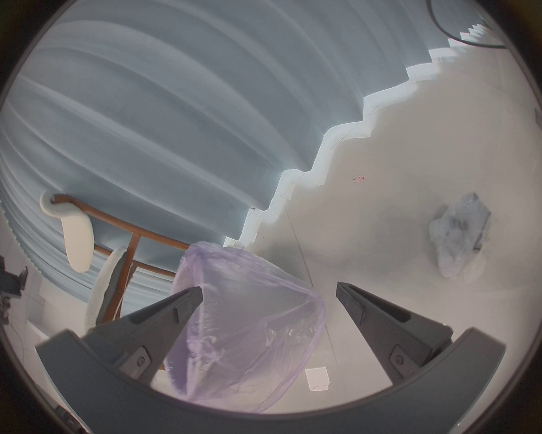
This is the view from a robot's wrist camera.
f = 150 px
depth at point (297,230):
40 centimetres.
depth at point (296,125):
36 centimetres.
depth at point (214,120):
35 centimetres.
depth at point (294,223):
42 centimetres.
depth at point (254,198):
46 centimetres.
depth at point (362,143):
34 centimetres.
